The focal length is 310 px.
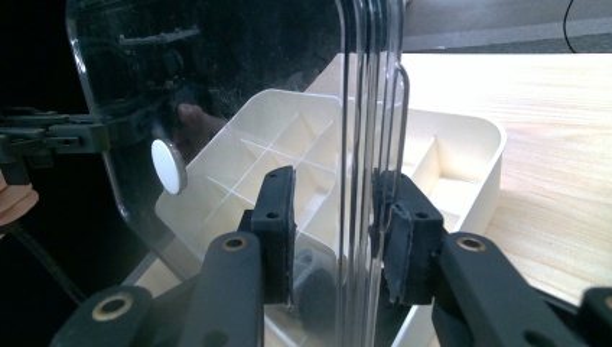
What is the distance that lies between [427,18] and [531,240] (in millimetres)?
1760

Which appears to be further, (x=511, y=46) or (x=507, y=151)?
(x=511, y=46)

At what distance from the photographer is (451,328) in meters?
0.062

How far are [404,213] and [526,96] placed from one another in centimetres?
31.5

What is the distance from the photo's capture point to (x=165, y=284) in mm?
371

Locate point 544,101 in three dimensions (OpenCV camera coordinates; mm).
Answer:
(227, -67, 295)

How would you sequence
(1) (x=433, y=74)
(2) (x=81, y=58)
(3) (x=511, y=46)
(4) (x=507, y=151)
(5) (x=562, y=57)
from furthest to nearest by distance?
(3) (x=511, y=46)
(1) (x=433, y=74)
(5) (x=562, y=57)
(4) (x=507, y=151)
(2) (x=81, y=58)

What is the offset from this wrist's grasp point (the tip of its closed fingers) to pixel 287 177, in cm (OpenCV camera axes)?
(-1.4, -0.5, -1.7)

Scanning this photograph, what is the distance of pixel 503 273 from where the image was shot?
0.059m

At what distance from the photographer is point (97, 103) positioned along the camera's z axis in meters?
0.274

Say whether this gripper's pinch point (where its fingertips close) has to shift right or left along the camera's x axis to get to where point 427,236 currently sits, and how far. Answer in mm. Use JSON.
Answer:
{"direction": "right", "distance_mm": 20}

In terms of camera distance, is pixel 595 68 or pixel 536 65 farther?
pixel 536 65

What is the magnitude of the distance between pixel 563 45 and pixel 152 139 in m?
1.447

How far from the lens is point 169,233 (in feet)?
0.954

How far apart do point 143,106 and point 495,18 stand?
1.635 meters

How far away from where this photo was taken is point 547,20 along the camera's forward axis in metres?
1.243

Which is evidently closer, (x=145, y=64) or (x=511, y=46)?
(x=145, y=64)

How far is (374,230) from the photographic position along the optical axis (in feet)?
0.277

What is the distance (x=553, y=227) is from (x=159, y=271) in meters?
0.409

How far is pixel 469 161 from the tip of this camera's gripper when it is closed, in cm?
19.5

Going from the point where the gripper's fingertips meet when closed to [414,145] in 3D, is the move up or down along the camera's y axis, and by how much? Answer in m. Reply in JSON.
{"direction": "up", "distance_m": 0.031}

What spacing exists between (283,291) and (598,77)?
36.4 cm

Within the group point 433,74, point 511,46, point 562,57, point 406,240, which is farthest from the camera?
point 511,46

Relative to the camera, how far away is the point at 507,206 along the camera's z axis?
25.1 cm

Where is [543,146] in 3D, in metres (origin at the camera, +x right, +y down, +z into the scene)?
(0.206, -0.022, 0.269)

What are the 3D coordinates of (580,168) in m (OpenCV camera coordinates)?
(0.216, -0.003, 0.244)

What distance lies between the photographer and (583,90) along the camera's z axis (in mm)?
285
